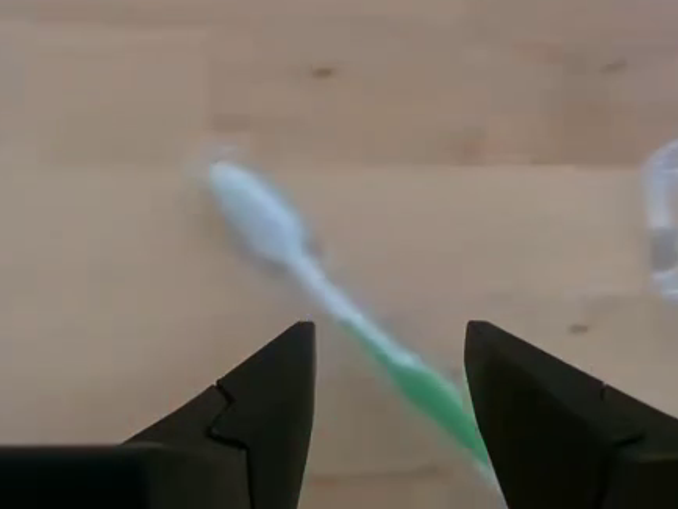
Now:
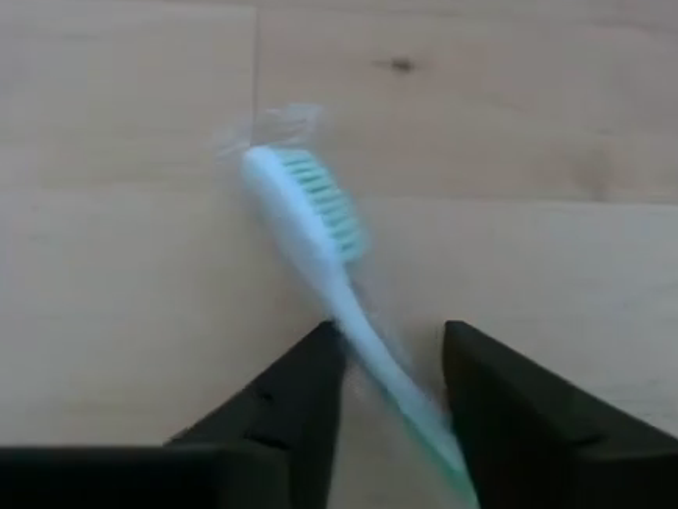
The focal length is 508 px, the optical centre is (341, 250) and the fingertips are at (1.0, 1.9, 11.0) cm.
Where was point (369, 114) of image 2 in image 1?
[298, 109]
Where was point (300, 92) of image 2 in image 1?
[243, 97]
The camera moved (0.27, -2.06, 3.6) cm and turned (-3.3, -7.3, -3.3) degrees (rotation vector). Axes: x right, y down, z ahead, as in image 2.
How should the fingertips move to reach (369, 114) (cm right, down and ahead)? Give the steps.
Same point in image 1: (298, 109)
Lens distortion: small
With the camera's turn undone = (298, 109) rotated by (3.3, 7.3, 3.3) degrees = (372, 77)
Shift in y = 77 - 114 = -37 px
Pixels from centre = 77 - 250 = -173 px
Depth = (focal length · move down - pixels from centre · move ahead) / shift = (508 · (-2.06) - (-173) · 3.6) / (-37) = (-1046.48 - (-622.8)) / (-37) = -423.68 / (-37) = 11.5 cm
Right of the camera = (x - centre x) · depth / focal length = (369 - 341) · 11.5 / 508 = 0.6 cm
Down from the camera = (y - centre y) · depth / focal length = (114 - 250) · 11.5 / 508 = -3.1 cm
From the fingertips = (right, down, depth) - fingertips = (0.6, -3.1, 11.5) - (1.0, 1.9, 11.0) = (-0.4, -5.0, 0.5) cm
Would the fingertips close on that exact spot? no
